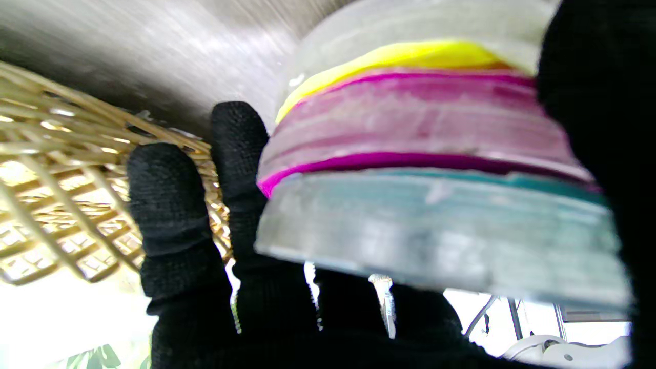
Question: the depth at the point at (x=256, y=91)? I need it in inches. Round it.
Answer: Its depth is about 5 inches.

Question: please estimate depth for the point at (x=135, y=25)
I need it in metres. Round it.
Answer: I'd say 0.09 metres.

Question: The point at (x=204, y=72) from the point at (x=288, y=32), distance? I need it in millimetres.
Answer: Around 41 millimetres.

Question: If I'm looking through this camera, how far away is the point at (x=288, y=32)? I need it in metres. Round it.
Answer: Looks like 0.09 metres.

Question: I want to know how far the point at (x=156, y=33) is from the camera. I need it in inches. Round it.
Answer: Around 4 inches.

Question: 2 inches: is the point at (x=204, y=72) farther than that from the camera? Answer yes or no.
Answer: yes

